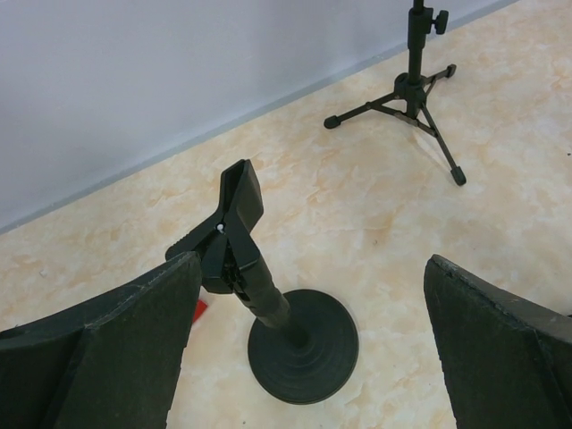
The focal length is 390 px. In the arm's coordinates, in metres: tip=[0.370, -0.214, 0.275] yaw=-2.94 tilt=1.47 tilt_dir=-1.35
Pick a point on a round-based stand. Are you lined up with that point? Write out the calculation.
Round-based stand: at (303, 373)
Spot straight below the gripper: (360, 389)
Offset right in the picture ≈ -0.050 m
Offset up in the picture ≈ 0.013 m
Picture right, in the arm's axes = (cos(yaw), sin(yaw)) = (cos(-2.94), sin(-2.94)) = (-0.980, -0.200)
Picture up, in the arm's axes = (-sin(yaw), cos(yaw)) = (0.200, -0.980)
Move = offset right × picture right + offset up × picture up = -0.050 × (-0.980, -0.200) + 0.013 × (0.200, -0.980) = (0.052, -0.003) m
Target = tip + move = (0.370, -0.214) + (0.052, -0.003) = (0.422, -0.217) m
Length of the move = √(0.052² + (-0.003)²) = 0.052 m
Lined up (within 0.02 m)? 0.052 ≥ 0.02, so no
